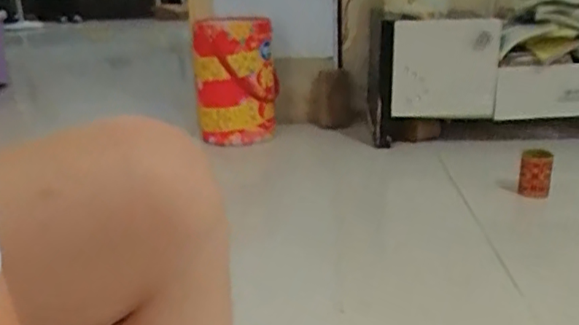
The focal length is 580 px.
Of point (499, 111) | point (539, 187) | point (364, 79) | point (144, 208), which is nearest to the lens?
point (144, 208)

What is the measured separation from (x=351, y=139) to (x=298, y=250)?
16.78 inches

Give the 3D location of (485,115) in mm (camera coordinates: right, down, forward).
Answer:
(581, -140, 1720)

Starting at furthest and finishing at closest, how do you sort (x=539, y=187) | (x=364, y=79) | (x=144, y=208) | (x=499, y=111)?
(x=364, y=79) > (x=499, y=111) > (x=539, y=187) > (x=144, y=208)

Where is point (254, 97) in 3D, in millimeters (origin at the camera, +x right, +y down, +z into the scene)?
(-105, -199, 1765)

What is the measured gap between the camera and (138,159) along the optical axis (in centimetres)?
38.8

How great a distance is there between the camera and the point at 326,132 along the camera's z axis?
1949 millimetres

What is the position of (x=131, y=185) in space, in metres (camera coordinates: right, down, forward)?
(-0.103, 0.015, 0.377)

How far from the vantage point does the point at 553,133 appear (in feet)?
5.379

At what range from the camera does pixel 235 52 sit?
5.807ft

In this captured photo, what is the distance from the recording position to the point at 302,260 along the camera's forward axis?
5.437 feet

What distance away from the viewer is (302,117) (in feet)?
7.131

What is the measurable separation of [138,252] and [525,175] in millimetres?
1233

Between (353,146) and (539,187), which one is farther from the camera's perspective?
(353,146)

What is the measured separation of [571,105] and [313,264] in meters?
0.815

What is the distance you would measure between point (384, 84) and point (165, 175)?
1.330 meters

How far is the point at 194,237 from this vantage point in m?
0.381

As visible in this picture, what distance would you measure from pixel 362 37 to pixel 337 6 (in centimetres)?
20.1

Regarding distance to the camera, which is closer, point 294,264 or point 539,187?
point 539,187

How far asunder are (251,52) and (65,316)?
4.611 ft

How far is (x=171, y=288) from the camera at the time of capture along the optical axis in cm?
39.3

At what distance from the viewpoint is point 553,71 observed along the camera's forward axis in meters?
1.413
